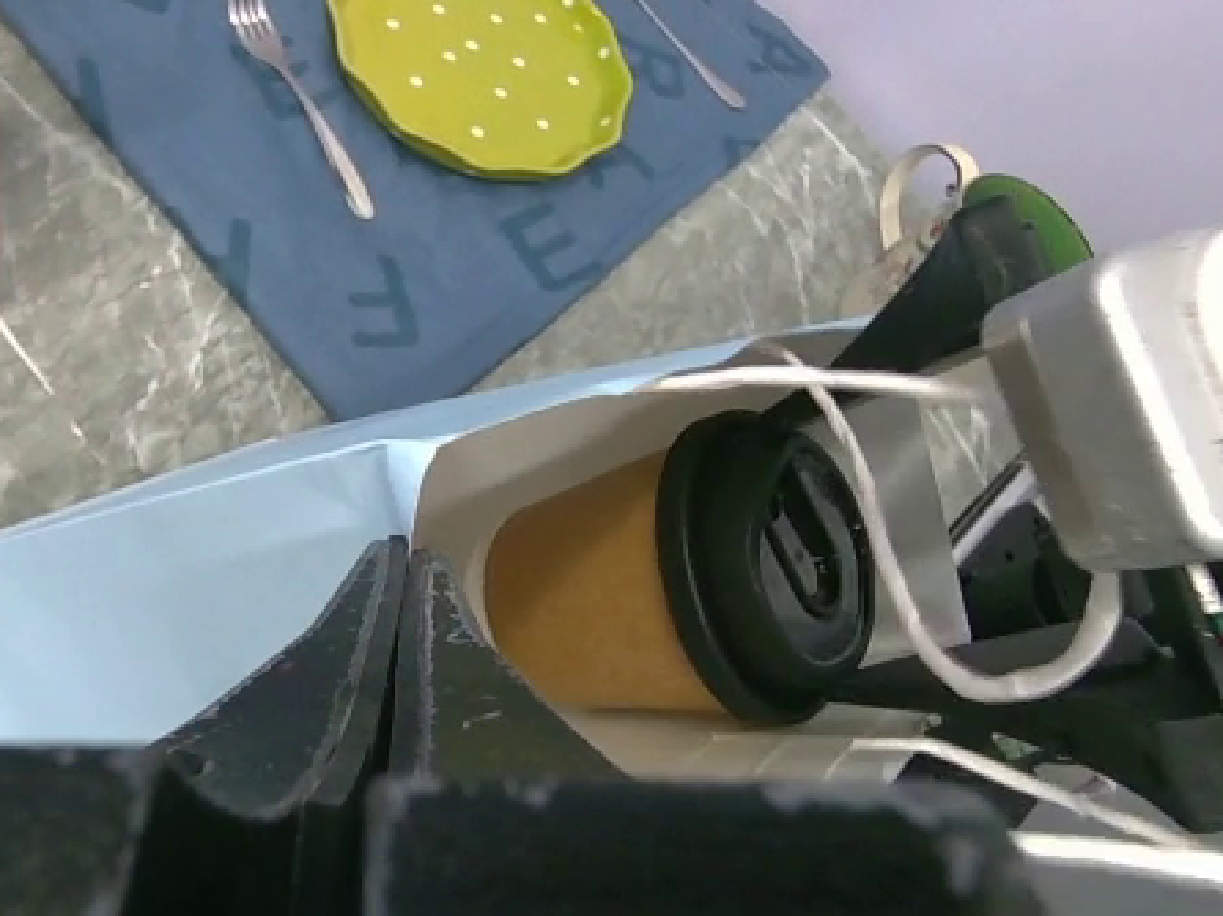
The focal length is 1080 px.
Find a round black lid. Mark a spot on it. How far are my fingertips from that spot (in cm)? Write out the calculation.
Where the fingertips would meet: pixel (411, 573), depth ≈ 14.9 cm
Round black lid: pixel (766, 560), depth ≈ 27.7 cm
Ahead = object depth − fingertip depth = 27.7 − 14.9 = 12.8 cm
Right of the fingertips ≈ 8.6 cm
Down from the fingertips ≈ 1.2 cm
Distance = √(ahead² + right² + down²) = √(12.8² + 8.6² + 1.2²) = 15.5 cm
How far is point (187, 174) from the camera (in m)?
0.549
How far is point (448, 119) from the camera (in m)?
0.627
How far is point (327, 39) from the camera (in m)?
0.623
